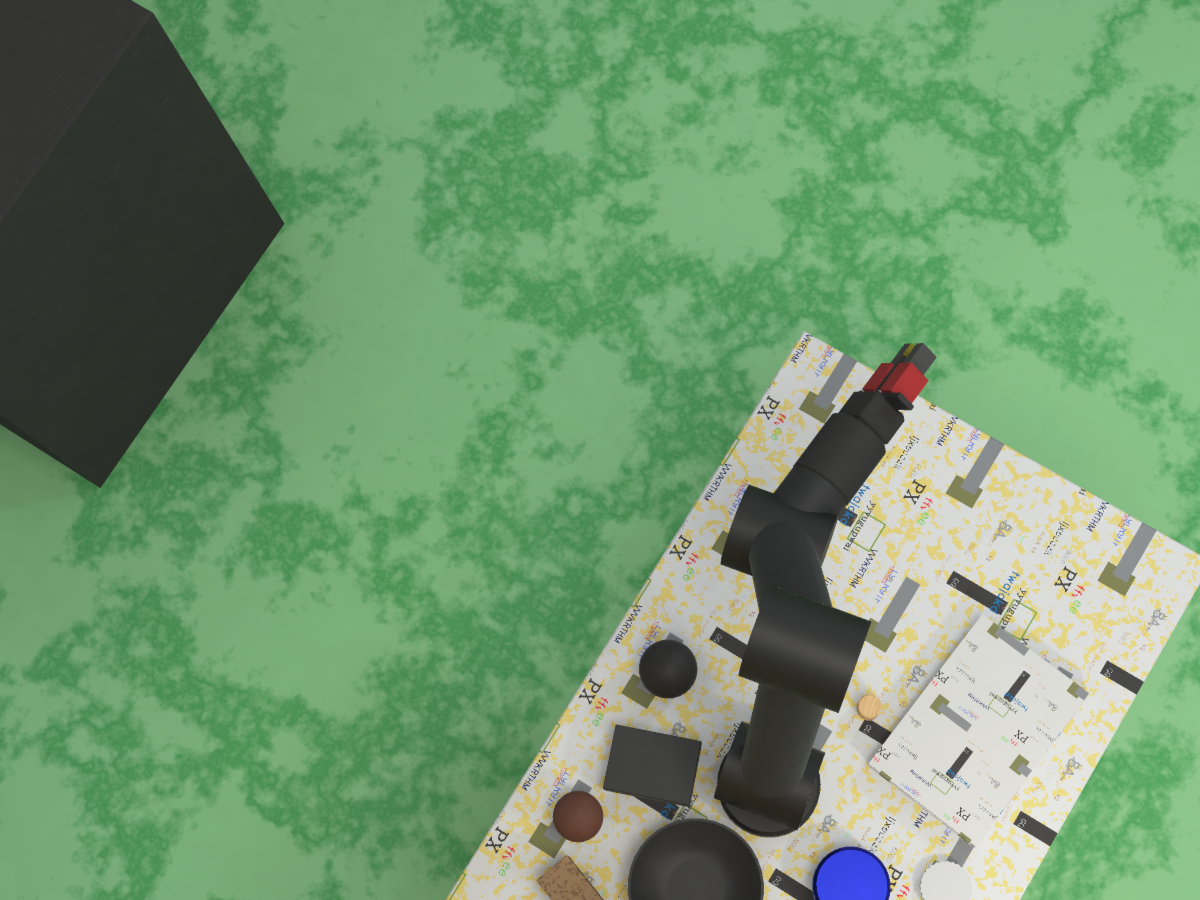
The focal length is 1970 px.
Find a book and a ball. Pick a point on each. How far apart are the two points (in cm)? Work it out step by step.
Book: pixel (978, 730), depth ≈ 220.1 cm
Ball: pixel (668, 669), depth ≈ 220.0 cm
Gap across the image ≈ 35.3 cm
Depth gap = 220.1 - 220.0 = 0.1 cm
Straight-line distance = sqrt(gap across the image^2 + depth gap^2) = sqrt(35.3^2 + 0.1^2) = 35.3 cm
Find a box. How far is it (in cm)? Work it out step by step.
Pixel: (652, 765)
Edges: (609, 757), (695, 774)
Apparent size = sqrt((695 - 609)^2 + (774 - 757)^2) = 88 px
Actual size ≈ 9.9 cm
Distance = focal length * actual size / apparent size = 1970 * 9.9 / 88 = 221.6 cm
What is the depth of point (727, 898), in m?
2.19
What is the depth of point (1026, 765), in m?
2.19
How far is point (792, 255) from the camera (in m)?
3.09
